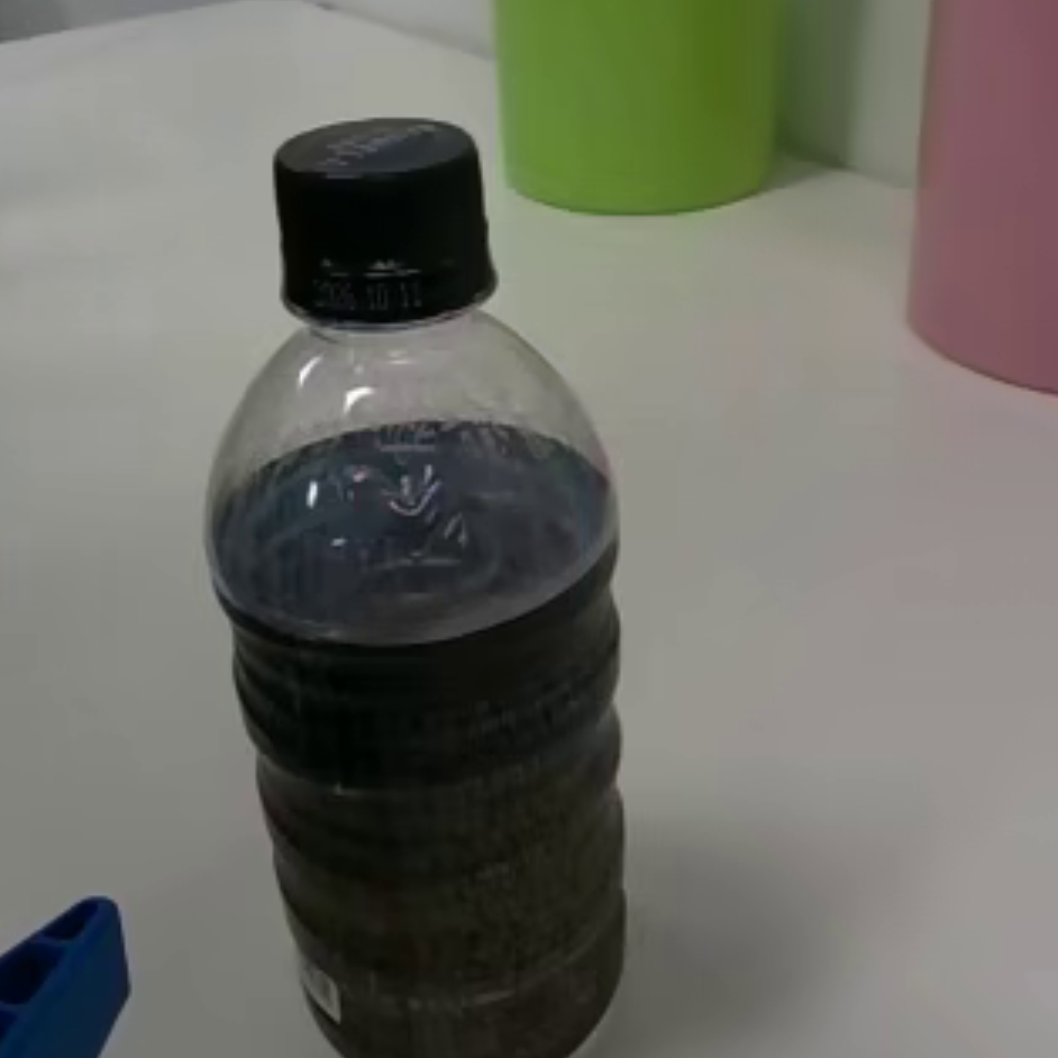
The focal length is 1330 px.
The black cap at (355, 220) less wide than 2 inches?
yes
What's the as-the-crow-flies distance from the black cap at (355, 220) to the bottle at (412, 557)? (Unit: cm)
4.9 centimetres
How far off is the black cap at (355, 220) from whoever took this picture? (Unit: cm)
18.4 centimetres
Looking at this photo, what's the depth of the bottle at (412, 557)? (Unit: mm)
196 millimetres
